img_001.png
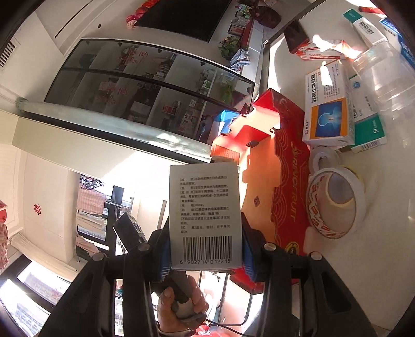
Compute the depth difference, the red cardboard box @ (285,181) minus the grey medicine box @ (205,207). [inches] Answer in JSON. {"estimate_in": 2.6}
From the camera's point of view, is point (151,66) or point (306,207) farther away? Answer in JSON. {"estimate": "point (151,66)"}
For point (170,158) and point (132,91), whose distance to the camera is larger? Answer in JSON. {"estimate": "point (132,91)"}
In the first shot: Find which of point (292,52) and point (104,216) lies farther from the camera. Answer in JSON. {"estimate": "point (104,216)"}
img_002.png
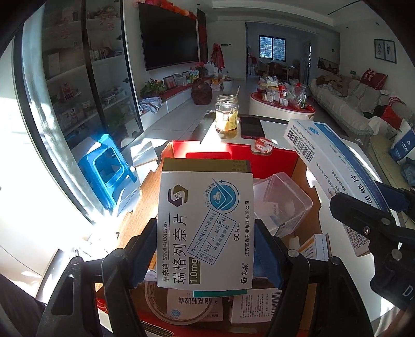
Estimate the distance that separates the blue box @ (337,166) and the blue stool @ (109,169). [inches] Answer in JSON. {"estimate_in": 54.7}
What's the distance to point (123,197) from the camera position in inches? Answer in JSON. {"estimate_in": 39.4}
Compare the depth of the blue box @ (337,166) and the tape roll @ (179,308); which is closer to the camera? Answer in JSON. {"estimate": "blue box"}
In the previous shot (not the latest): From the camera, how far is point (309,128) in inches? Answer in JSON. {"estimate_in": 6.9}
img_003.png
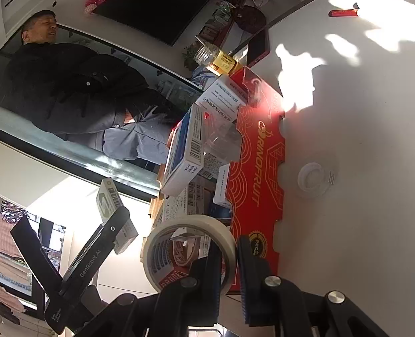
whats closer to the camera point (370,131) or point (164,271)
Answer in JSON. {"estimate": "point (164,271)"}
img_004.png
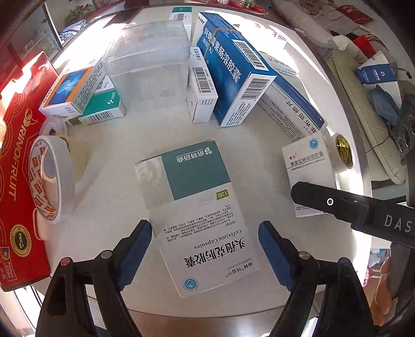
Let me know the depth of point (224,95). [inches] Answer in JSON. {"estimate_in": 4.6}
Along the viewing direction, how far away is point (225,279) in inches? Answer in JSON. {"estimate_in": 4.6}
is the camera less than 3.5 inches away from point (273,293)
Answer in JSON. {"estimate": false}
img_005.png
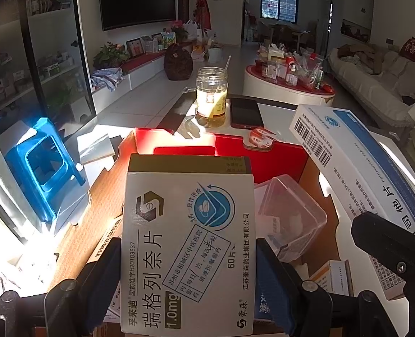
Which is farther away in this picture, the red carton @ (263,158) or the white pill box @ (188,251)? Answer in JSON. {"estimate": "red carton"}
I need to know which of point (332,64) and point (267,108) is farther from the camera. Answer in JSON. {"estimate": "point (332,64)"}
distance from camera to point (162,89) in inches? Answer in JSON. {"estimate_in": 84.0}
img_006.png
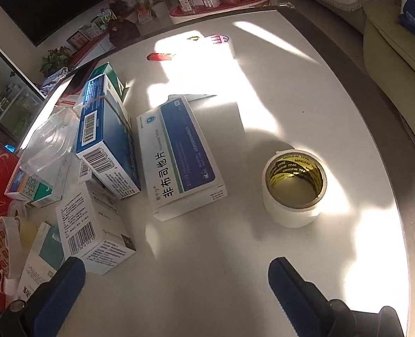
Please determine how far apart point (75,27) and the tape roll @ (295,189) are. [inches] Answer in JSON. {"estimate_in": 117.1}
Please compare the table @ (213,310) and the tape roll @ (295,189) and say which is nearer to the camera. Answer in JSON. {"estimate": "table"}
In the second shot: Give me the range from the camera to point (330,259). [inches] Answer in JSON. {"estimate_in": 2.4}
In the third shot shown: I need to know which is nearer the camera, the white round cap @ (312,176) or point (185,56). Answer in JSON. {"estimate": "white round cap @ (312,176)"}
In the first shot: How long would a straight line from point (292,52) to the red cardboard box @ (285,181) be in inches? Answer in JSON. {"estimate_in": 14.3}
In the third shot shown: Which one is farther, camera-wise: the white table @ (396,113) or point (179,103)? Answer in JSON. {"estimate": "point (179,103)"}
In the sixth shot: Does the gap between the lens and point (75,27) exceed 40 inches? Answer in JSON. {"estimate": true}
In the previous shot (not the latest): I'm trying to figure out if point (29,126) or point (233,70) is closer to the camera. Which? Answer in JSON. {"estimate": "point (29,126)"}
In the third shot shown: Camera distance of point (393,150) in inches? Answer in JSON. {"estimate_in": 5.2}
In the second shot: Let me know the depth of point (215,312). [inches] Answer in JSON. {"estimate_in": 5.4}
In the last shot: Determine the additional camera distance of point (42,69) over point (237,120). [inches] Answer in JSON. {"estimate_in": 49.4}
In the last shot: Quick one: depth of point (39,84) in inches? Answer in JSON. {"estimate_in": 58.5}
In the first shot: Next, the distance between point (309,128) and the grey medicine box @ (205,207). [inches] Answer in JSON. {"estimate_in": 7.1}
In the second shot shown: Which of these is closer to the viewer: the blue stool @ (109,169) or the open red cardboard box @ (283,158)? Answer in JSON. {"estimate": "open red cardboard box"}
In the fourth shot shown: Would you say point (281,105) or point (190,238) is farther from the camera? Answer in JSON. {"estimate": "point (281,105)"}
